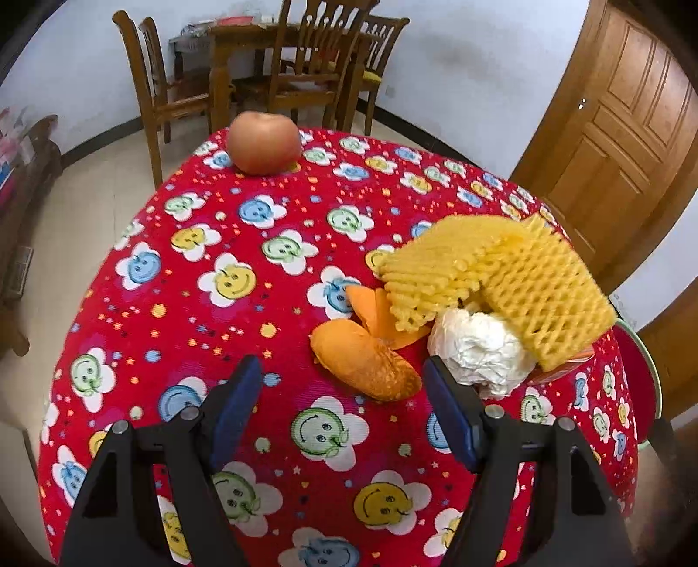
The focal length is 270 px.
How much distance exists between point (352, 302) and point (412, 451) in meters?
0.093

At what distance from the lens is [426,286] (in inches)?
4.93

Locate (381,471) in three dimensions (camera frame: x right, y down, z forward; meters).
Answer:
(0.018, 0.093, 0.113)

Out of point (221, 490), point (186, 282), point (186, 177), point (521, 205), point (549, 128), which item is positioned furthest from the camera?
point (549, 128)

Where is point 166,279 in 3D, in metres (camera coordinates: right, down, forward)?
(-0.120, -0.006, 0.151)

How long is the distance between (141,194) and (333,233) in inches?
52.86

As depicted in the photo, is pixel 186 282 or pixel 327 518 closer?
pixel 327 518

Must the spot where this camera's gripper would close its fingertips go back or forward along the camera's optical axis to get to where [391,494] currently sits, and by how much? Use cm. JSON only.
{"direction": "back", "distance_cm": 2.6}

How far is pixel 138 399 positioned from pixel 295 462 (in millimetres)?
93

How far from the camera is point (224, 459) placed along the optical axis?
0.064m

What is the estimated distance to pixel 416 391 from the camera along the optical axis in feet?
0.424

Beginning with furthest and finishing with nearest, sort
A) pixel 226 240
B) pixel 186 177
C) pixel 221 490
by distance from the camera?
pixel 186 177 → pixel 226 240 → pixel 221 490

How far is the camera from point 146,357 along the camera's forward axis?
120 millimetres

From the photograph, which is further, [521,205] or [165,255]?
[521,205]

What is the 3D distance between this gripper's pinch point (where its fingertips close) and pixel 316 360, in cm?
2.1

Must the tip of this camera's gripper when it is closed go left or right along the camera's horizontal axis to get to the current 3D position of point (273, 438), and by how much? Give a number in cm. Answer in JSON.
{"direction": "left", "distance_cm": 3.5}

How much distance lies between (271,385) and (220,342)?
0.038 metres

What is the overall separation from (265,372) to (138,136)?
2.293m

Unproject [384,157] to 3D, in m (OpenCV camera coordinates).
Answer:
(0.049, -0.164, 0.304)

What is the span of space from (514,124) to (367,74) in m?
0.918

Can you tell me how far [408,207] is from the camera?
246 mm

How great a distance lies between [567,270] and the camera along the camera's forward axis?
0.105 metres

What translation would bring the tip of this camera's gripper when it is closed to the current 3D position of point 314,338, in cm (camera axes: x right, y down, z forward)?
(-1.6, -0.9, 0.5)

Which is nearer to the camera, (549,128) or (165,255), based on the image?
(165,255)

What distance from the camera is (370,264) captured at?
191 mm

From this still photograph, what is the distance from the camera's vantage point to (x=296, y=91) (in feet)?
2.953

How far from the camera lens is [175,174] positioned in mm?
223
